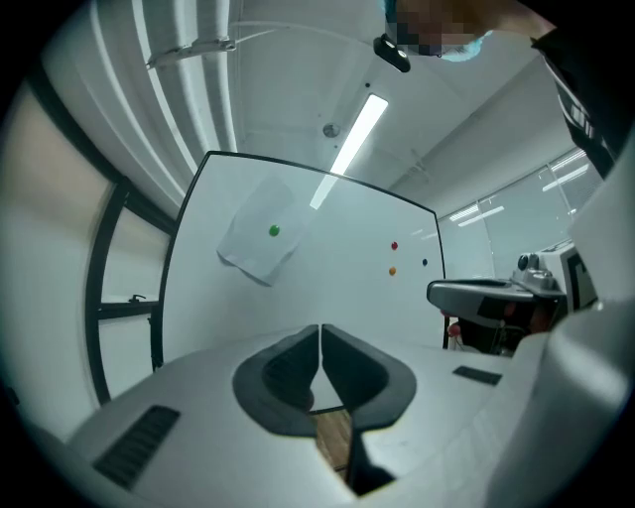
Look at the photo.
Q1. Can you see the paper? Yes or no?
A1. yes

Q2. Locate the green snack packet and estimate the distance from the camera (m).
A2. can't see any green snack packet

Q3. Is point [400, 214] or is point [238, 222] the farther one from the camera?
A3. point [400, 214]

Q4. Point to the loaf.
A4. not in the image

